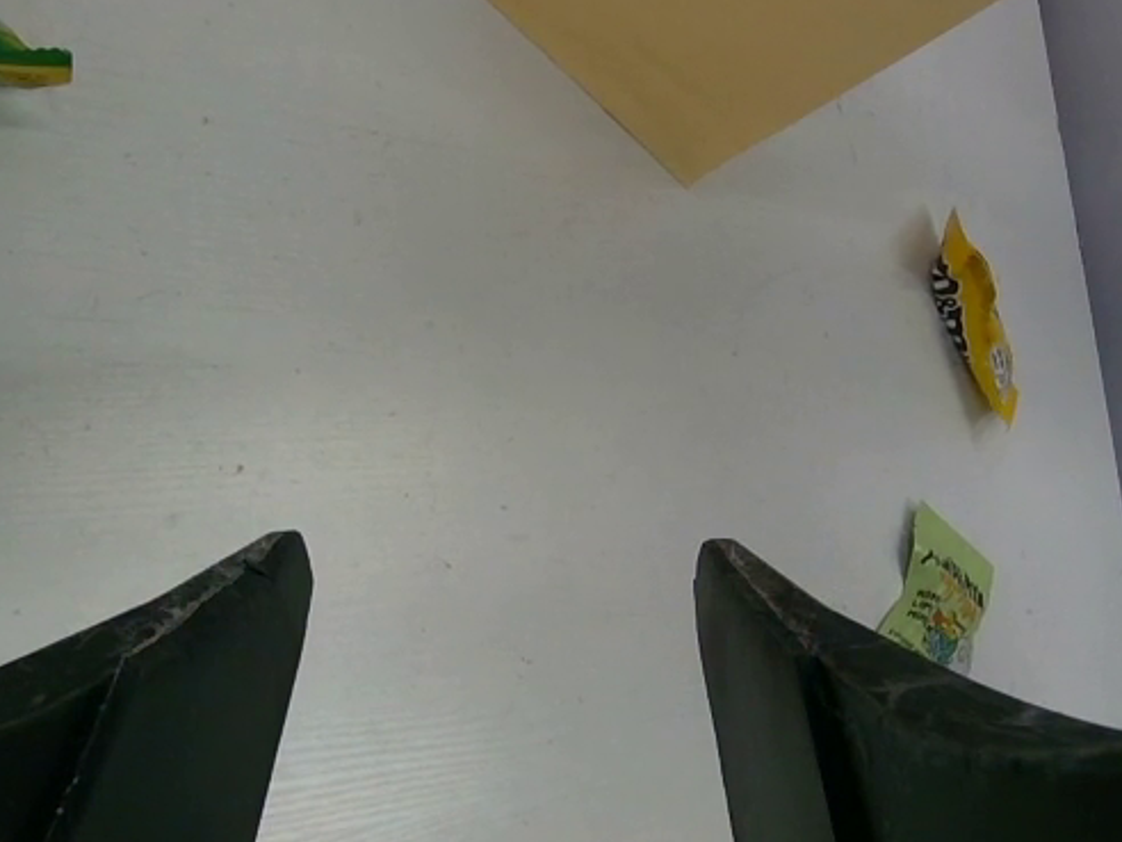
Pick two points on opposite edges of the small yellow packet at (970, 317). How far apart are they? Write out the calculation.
Actual span: about 12.4 cm
Opposite edges: (947, 224), (994, 412)
Span in the image = sqrt((994 - 947)^2 + (412 - 224)^2) = 194 px
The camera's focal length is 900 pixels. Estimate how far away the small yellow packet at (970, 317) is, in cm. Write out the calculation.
Distance = focal length * actual span / span in the image = 900 * 12.4 / 194 = 57.5 cm
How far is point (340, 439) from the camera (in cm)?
36.2
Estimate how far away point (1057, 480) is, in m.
0.637
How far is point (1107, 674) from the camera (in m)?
0.637
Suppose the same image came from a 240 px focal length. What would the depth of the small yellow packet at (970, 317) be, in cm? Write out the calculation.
Distance = focal length * actual span / span in the image = 240 * 12.4 / 194 = 15.3 cm
